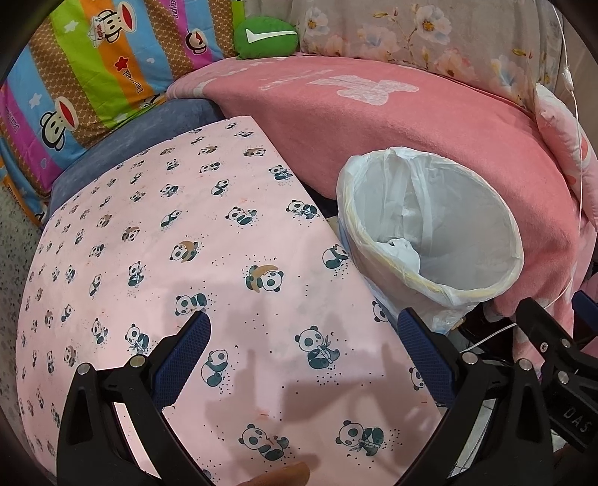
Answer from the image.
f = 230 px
From the camera's viewpoint, the closer of pixel 407,295 and pixel 397,173 is pixel 407,295.
By my estimate, pixel 218,238 is 0.234 meters from the camera.
By my estimate, pixel 248,266 is 0.211 meters from the camera.
The distance from the camera to pixel 375,195 comes out to 0.338 meters.
When pixel 129,300 and pixel 443,301 are compared by distance to the camera, the closer is pixel 443,301.
